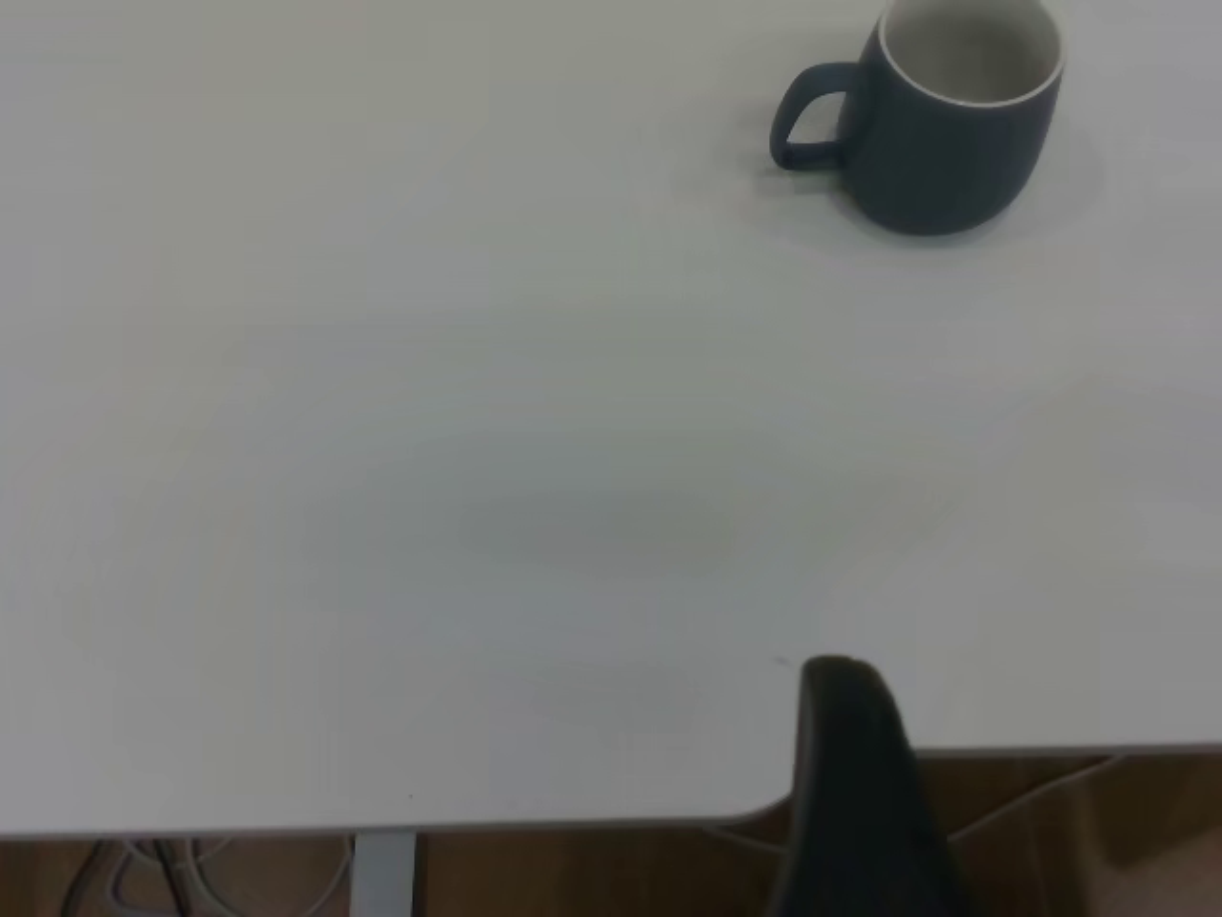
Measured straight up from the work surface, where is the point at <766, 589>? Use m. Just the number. 0.00
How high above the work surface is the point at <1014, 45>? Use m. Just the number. 0.08
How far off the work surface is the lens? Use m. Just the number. 0.48
